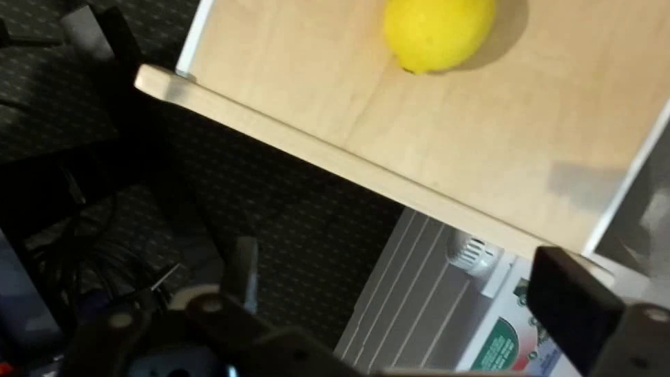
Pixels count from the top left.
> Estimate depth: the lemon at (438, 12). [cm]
Estimated at 32.1 cm.
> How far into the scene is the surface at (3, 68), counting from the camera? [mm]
The depth is 1042 mm.
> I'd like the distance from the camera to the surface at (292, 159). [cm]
113.0 cm from the camera.
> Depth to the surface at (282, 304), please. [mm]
1193 mm.
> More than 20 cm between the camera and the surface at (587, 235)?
yes
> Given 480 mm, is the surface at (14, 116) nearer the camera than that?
no
